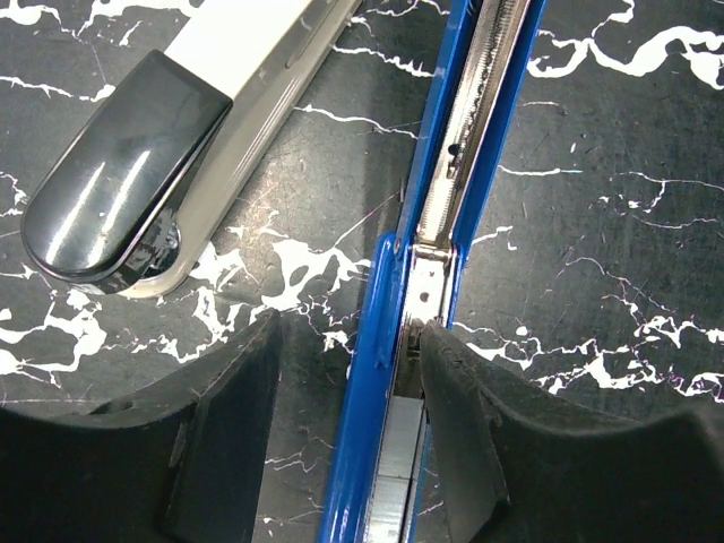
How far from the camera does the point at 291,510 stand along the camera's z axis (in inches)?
6.86

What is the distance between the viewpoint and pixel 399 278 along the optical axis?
153mm

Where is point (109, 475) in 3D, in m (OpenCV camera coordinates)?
(-0.029, 0.024, 0.052)

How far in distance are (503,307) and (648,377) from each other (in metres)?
0.074

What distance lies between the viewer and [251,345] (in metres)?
0.114

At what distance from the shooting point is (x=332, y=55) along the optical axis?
0.172m

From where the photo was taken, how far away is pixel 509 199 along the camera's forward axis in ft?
0.596

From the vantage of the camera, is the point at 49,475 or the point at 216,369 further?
the point at 216,369

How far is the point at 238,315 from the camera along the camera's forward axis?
0.559 ft

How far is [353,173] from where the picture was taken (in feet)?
0.571

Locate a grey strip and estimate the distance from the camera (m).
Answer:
(390, 498), 0.159 m

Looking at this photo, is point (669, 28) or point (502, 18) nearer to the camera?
point (502, 18)

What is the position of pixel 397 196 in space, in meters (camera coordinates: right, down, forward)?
(0.017, -0.031, 0.176)

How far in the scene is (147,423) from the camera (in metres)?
0.060

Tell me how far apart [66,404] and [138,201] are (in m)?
0.101

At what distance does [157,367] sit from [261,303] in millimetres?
46

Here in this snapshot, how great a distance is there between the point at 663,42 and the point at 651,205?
7.0cm

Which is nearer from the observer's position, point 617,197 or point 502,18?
point 502,18
